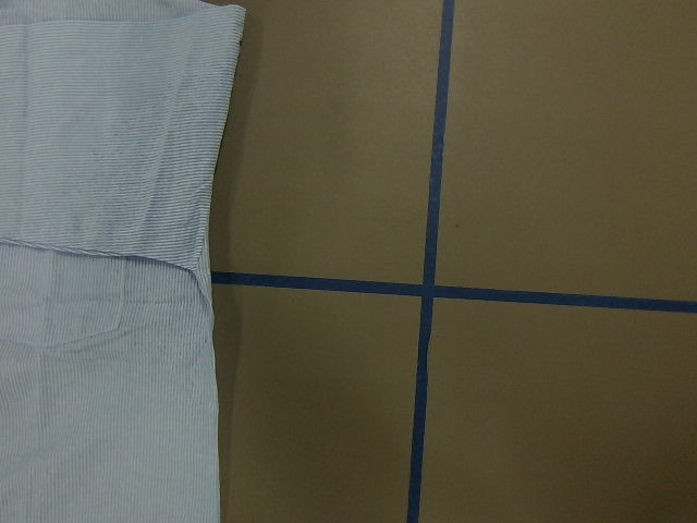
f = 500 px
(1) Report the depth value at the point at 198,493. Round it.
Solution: 41 centimeters.
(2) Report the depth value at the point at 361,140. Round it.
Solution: 43 centimeters.
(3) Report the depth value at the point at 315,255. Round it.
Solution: 42 centimeters.
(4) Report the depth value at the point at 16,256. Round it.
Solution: 41 centimeters.
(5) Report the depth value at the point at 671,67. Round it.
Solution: 44 centimeters.
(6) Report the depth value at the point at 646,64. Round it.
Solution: 44 centimeters.
